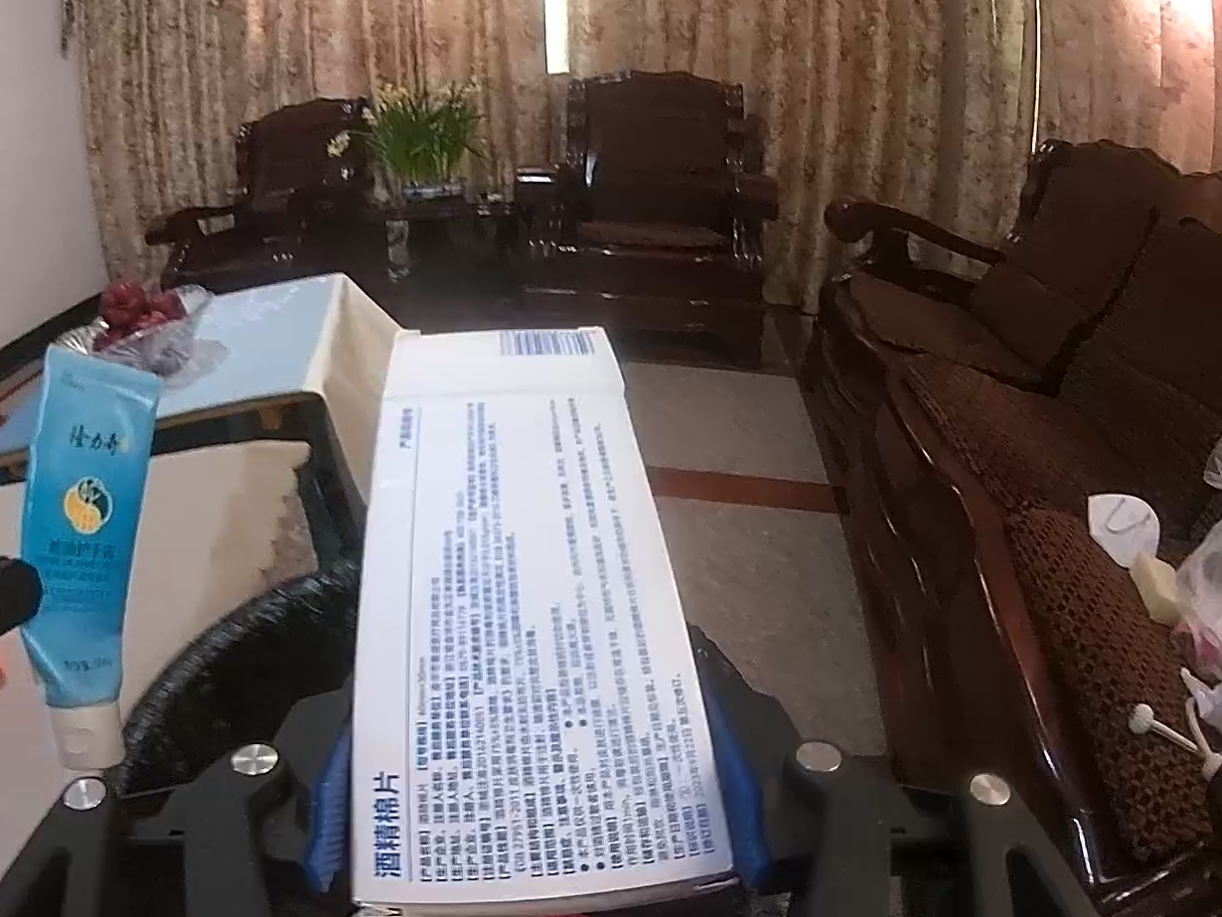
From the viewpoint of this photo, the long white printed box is three inches away.
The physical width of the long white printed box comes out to two inches.
